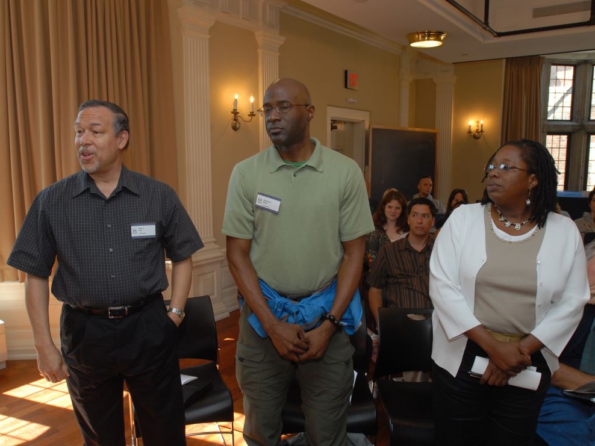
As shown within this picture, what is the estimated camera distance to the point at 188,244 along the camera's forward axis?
1870mm

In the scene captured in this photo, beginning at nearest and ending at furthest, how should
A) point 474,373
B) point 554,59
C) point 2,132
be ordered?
point 474,373 < point 2,132 < point 554,59

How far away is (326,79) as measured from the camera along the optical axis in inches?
243

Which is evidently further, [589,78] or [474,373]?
[589,78]

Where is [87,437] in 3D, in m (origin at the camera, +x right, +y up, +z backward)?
(-0.83, -0.84, -1.75)

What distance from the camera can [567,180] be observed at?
1028cm

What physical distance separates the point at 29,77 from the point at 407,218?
10.4 ft

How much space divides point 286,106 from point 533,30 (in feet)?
17.0

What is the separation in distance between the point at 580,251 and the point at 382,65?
6.52 metres

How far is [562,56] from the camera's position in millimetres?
9814

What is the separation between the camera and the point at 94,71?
355 cm

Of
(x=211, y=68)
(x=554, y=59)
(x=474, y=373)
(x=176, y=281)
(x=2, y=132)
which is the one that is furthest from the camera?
(x=554, y=59)

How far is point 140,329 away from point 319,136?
4789 millimetres

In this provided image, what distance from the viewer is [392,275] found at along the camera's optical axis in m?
2.93

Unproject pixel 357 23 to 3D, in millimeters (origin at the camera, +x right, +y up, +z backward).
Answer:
(704, 2356, -5308)

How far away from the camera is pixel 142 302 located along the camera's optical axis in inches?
66.8

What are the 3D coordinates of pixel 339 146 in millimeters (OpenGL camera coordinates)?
(667, 1207, -7100)

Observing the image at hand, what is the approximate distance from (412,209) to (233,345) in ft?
6.52

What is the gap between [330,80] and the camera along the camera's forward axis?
20.5 ft

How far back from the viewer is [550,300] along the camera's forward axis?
5.11 ft

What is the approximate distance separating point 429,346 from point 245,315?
1.11m

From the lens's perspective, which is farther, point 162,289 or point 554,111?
point 554,111
